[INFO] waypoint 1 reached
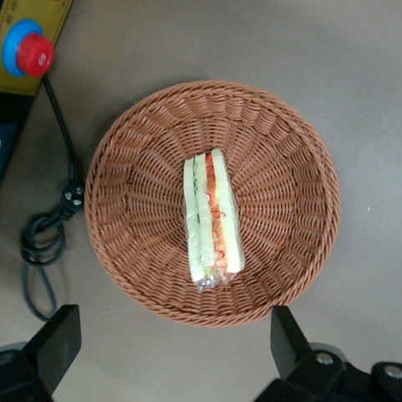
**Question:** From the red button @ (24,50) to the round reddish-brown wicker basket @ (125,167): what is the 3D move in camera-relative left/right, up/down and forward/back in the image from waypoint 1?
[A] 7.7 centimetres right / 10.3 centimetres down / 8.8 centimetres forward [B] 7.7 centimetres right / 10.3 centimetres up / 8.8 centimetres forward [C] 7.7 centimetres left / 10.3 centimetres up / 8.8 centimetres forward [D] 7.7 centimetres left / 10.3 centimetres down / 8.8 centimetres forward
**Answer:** A

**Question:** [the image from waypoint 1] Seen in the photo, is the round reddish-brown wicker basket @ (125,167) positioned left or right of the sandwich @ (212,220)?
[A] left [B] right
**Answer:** A

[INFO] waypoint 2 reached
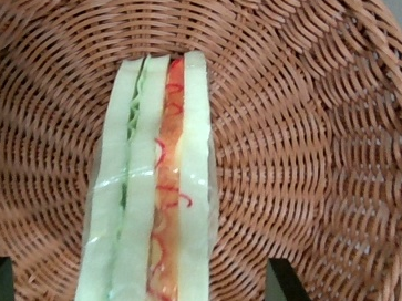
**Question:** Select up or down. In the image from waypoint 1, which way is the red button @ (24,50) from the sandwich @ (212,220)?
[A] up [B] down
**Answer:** A

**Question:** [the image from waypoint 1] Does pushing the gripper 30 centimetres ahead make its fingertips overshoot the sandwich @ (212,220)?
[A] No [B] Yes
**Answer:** B

